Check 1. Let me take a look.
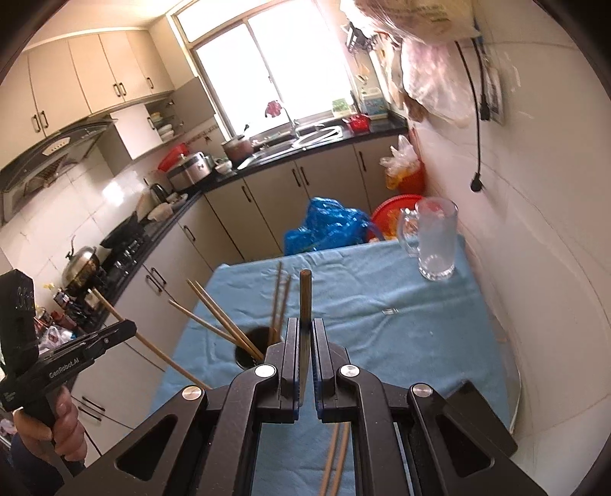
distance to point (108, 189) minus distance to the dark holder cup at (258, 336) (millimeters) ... 872
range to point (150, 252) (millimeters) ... 1092
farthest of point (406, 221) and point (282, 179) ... point (282, 179)
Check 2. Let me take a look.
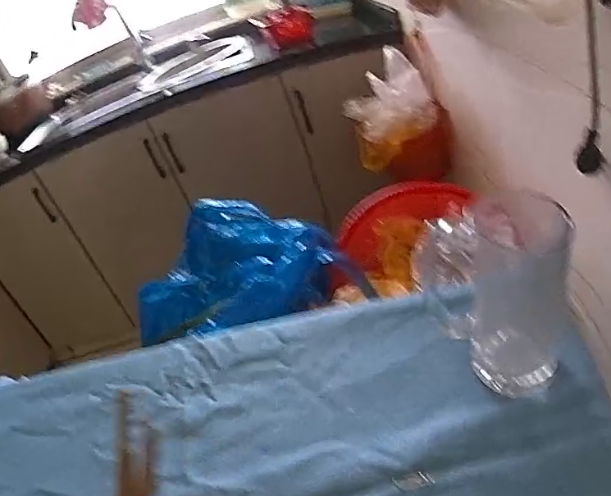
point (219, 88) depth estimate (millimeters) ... 1275
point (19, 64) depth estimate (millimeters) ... 1705
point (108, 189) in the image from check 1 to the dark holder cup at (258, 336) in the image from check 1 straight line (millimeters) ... 1751
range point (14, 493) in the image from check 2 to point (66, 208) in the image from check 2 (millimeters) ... 1138
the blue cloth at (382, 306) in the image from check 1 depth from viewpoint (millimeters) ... 432
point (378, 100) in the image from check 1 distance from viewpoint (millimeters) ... 1292
